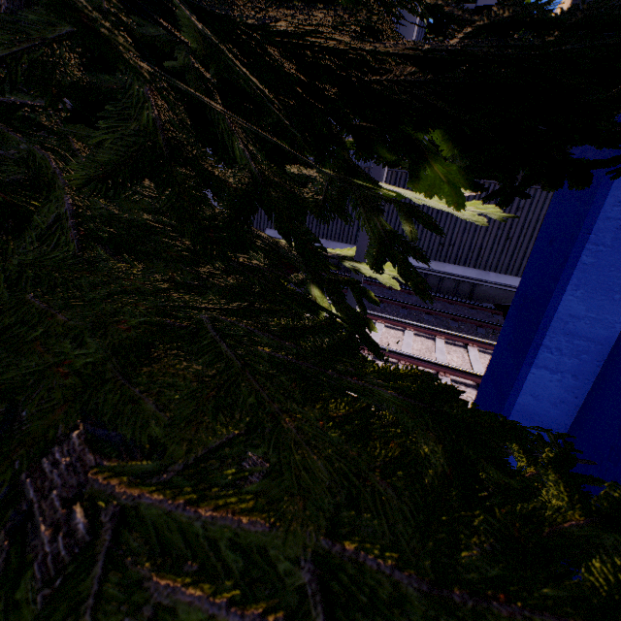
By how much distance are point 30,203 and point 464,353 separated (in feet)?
26.5

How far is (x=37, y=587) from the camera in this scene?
1.23 feet

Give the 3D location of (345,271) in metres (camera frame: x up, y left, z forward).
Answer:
(1.32, -1.19, 10.45)

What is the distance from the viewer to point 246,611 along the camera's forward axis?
1.19 ft

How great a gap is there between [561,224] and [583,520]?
294 centimetres

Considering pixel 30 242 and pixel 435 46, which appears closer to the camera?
pixel 435 46

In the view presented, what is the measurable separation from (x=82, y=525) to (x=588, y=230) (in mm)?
3173

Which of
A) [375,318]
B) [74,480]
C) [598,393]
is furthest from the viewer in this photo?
[375,318]

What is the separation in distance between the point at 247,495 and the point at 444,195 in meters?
2.67

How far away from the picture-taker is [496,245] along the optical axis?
8812 millimetres

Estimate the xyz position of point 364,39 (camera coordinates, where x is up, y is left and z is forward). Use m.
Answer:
(0.95, -0.19, 1.09)

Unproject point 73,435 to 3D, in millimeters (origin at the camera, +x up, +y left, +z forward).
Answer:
(-222, 423, 553)

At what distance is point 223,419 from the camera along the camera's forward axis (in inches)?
23.4

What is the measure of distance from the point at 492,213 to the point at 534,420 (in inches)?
75.0

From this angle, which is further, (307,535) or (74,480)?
(74,480)

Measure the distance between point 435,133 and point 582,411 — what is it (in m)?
2.55

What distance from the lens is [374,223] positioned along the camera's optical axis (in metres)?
2.03

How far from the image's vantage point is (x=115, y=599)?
37cm

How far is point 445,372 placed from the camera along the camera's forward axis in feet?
19.9

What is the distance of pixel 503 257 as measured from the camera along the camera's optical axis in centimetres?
884

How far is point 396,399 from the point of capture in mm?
916

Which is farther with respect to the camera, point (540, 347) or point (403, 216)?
point (540, 347)

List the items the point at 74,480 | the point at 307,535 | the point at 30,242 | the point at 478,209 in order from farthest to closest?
the point at 478,209
the point at 30,242
the point at 74,480
the point at 307,535
